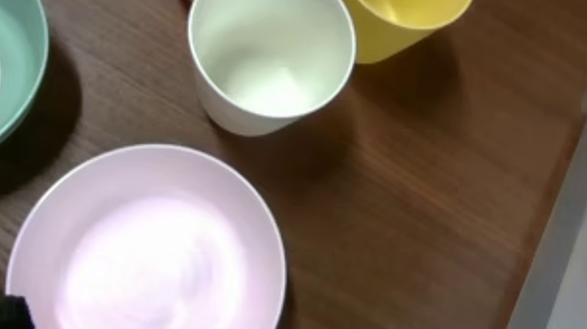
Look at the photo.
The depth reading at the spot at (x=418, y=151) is 37 cm.
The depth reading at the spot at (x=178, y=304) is 32 cm.
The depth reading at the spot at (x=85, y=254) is 32 cm.
